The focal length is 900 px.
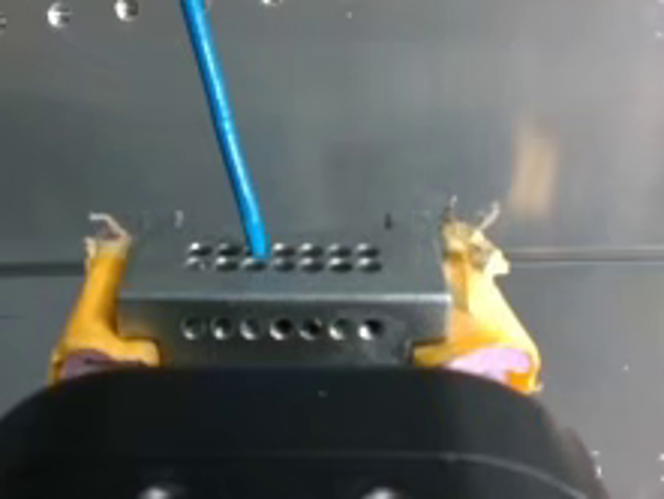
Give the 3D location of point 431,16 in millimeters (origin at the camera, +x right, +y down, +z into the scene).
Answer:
(24, -56, 216)

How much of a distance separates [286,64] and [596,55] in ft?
0.243

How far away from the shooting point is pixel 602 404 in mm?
231

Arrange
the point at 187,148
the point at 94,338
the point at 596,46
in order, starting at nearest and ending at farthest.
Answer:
the point at 94,338 → the point at 596,46 → the point at 187,148

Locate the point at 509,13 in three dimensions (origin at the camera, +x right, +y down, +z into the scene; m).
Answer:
(0.041, -0.055, 0.212)

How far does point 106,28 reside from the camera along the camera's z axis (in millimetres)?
235

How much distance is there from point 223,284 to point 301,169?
0.381 ft

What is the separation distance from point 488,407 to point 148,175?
0.570 ft

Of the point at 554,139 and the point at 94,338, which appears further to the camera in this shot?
the point at 554,139

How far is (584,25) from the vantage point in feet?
0.687

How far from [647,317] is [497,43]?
0.075 metres

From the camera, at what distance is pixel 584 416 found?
0.233 m

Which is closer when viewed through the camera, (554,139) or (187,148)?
(554,139)

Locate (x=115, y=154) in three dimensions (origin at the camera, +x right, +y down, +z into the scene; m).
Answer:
(-0.059, -0.026, 0.243)

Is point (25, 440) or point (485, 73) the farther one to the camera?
point (485, 73)

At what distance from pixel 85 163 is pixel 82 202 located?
0.011m

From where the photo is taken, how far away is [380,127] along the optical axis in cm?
22.5

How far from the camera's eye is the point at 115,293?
126 mm

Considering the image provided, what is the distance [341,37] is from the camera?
222 mm

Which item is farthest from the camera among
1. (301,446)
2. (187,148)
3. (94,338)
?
(187,148)

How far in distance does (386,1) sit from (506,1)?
0.028 m

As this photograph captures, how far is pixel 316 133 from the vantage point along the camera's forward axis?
0.752ft

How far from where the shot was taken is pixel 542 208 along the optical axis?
0.222 metres
